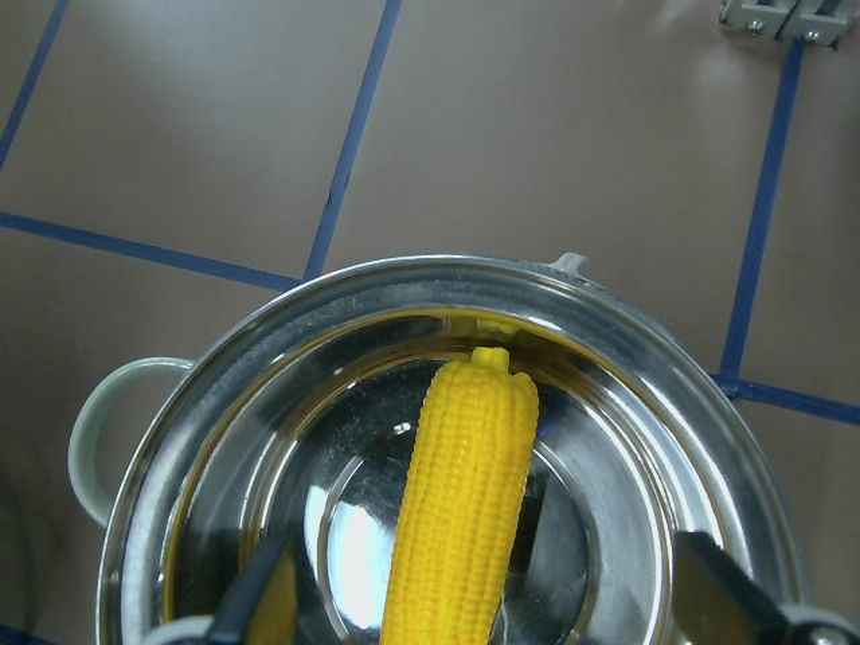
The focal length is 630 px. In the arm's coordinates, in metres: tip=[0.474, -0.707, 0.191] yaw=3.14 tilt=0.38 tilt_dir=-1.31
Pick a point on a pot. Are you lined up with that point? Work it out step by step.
Pot: at (285, 430)
Going straight down, the gripper lands at: (488, 527)
Error right in the image ≈ -0.085 m
Error up in the image ≈ 0.040 m
Image right, in the arm's axes = (cos(yaw), sin(yaw)) = (cos(3.14), sin(3.14)) = (-1.000, 0.002)
Image up, in the arm's axes = (-sin(yaw), cos(yaw)) = (-0.002, -1.000)
Move = error right · image right + error up · image up = -0.085 · (-1.000, 0.002) + 0.040 · (-0.002, -1.000) = (0.085, -0.040) m
Goal = tip + move = (0.474, -0.707) + (0.085, -0.040) = (0.559, -0.747) m
Length of the move = √(0.085² + (-0.040)²) = 0.094 m
Lined up (within 0.02 m)? 0.094 ≥ 0.02, so no
